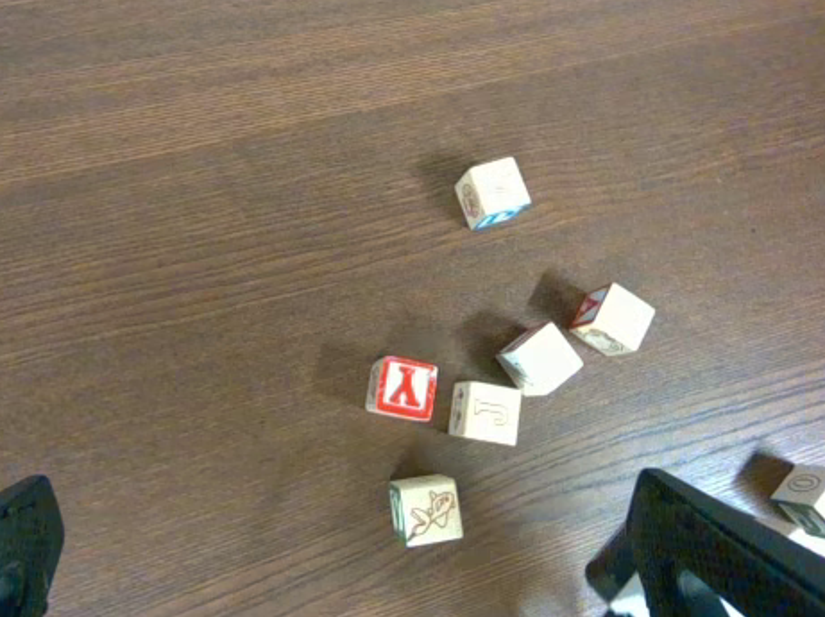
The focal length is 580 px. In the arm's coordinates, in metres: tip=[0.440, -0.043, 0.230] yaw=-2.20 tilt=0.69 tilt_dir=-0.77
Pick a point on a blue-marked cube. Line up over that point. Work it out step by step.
Blue-marked cube: pixel (491, 192)
Going straight down, the gripper lands at: (296, 455)
Offset right in the picture ≈ 0.108 m
Offset up in the picture ≈ 0.153 m
Picture right, in the arm's axes = (cos(yaw), sin(yaw)) = (cos(-2.20), sin(-2.20)) = (-0.589, -0.808)
Picture up, in the arm's axes = (-sin(yaw), cos(yaw)) = (0.808, -0.589)
Move = offset right × picture right + offset up × picture up = 0.108 × (-0.589, -0.808) + 0.153 × (0.808, -0.589) = (0.060, -0.177) m
New position = tip + move = (0.440, -0.043) + (0.060, -0.177) = (0.500, -0.220) m
Length of the move = √(0.060² + (-0.177)²) = 0.187 m
Already lined up (within 0.02 m)? 0.187 ≥ 0.02, so no
